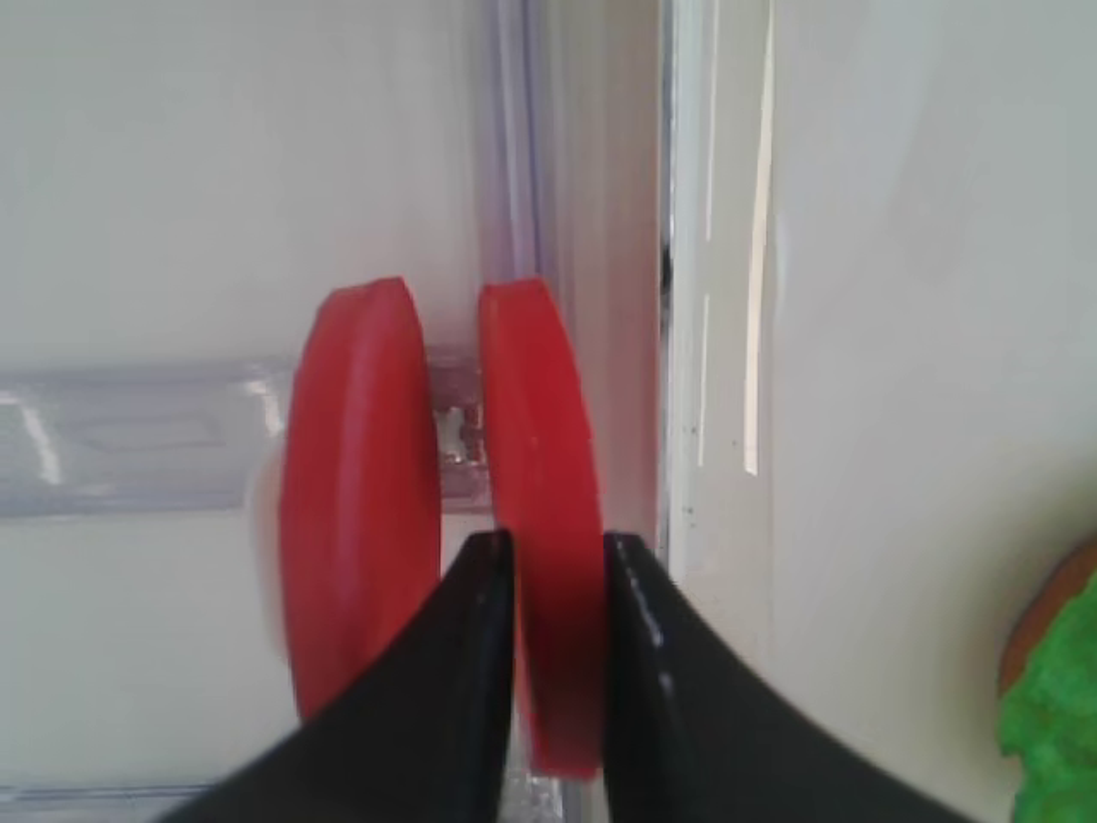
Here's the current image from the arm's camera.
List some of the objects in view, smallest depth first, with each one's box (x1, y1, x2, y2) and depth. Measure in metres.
- clear plastic strip: [483, 0, 583, 823]; 0.168 m
- brown round object: [998, 540, 1097, 696]; 0.186 m
- clear plastic strip: [0, 351, 489, 518]; 0.187 m

